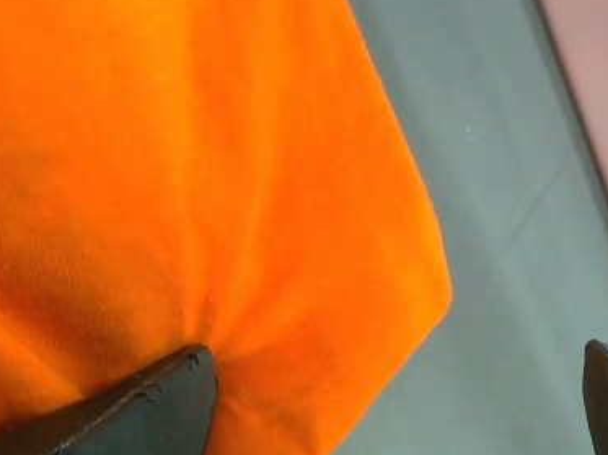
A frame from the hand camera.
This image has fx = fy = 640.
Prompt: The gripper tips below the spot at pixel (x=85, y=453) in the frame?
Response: No

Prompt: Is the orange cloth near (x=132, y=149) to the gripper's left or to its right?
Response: Left

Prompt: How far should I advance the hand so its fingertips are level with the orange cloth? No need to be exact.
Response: 2 cm

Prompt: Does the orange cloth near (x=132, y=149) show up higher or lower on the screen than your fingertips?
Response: Higher

